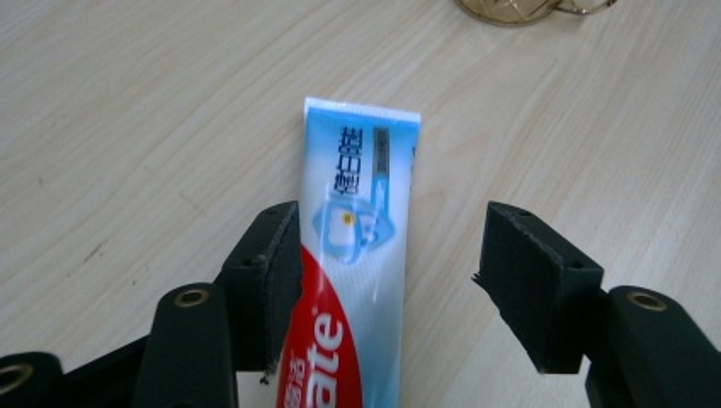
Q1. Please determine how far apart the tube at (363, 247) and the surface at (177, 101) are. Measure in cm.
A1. I'd say 13.9 centimetres.

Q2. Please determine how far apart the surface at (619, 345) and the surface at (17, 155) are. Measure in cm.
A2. I'd say 25.9 centimetres.

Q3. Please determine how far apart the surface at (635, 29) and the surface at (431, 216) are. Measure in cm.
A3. I'd say 18.1 centimetres.

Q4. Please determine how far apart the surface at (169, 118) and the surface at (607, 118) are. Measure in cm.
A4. I'd say 23.5 centimetres.

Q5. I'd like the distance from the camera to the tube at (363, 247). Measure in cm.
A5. Close to 14.2 centimetres.

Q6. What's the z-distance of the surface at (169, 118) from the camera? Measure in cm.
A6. Maybe 19.8 centimetres.

